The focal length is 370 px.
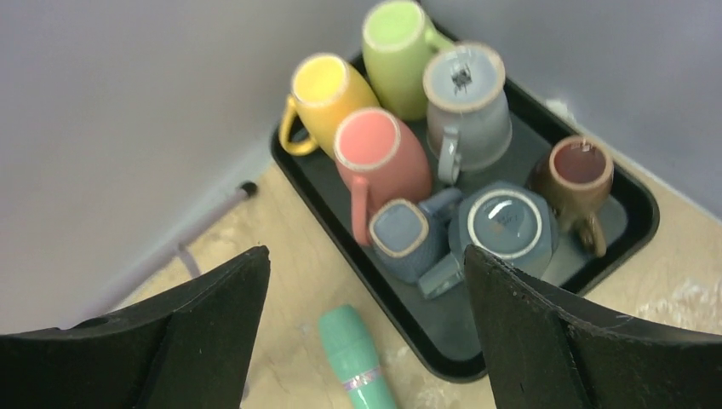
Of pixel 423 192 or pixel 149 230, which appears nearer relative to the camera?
pixel 423 192

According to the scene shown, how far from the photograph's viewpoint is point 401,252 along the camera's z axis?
0.284m

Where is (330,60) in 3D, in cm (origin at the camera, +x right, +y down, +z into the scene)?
(-3.4, -13.6, 33.7)

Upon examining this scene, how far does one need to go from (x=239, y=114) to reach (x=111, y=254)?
0.224 meters

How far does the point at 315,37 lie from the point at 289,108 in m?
0.110

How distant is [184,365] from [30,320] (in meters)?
0.492

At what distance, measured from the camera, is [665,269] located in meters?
0.306

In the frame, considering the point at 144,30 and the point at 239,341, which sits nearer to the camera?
the point at 239,341

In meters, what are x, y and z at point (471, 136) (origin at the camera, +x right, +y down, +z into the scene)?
(0.092, -0.065, 0.329)

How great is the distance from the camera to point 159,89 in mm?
340

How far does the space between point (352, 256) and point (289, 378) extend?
0.139m

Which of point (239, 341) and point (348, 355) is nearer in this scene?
point (239, 341)

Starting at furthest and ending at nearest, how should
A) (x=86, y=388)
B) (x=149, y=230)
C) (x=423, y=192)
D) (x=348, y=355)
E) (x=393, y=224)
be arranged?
(x=149, y=230) → (x=423, y=192) → (x=348, y=355) → (x=393, y=224) → (x=86, y=388)

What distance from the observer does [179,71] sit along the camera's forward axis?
340 millimetres

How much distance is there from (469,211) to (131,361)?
0.223 metres

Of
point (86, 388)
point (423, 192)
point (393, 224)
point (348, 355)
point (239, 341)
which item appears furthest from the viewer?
point (423, 192)

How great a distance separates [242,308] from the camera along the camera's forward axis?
11.0 centimetres

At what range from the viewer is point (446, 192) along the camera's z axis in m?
0.319

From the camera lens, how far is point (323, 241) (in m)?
0.404

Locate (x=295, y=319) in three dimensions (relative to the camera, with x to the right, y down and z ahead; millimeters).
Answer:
(-76, 115, 387)

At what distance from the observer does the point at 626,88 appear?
32.7 cm

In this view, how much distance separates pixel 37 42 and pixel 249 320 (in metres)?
0.295

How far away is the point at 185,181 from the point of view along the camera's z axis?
1.406 ft
